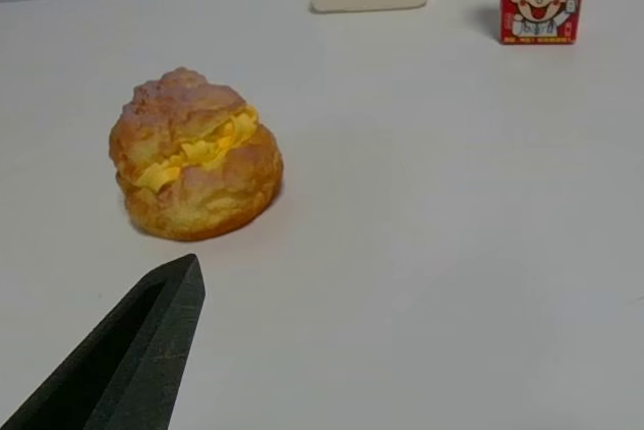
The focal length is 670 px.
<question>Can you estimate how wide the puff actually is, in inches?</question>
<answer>2.7 inches.</answer>
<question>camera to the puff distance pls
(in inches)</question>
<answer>11.1 inches.</answer>
